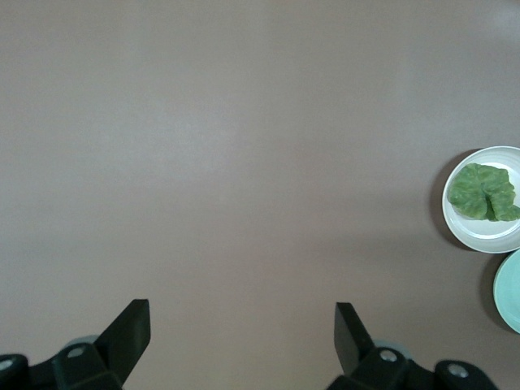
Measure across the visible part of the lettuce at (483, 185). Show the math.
Physical span ≈ 10.4 cm
Endpoints: (483, 164), (483, 219)
Apparent span = 219 - 164 = 55 px
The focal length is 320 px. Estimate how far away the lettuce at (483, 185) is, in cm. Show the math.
Depth = focal length * physical span / apparent span = 320 * 10.4 / 55 = 60.5 cm
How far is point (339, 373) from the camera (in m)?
0.645
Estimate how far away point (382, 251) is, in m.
0.618
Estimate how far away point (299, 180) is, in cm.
61.5
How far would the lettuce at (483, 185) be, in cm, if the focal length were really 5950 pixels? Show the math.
Depth = focal length * physical span / apparent span = 5950 * 10.4 / 55 = 1125.1 cm
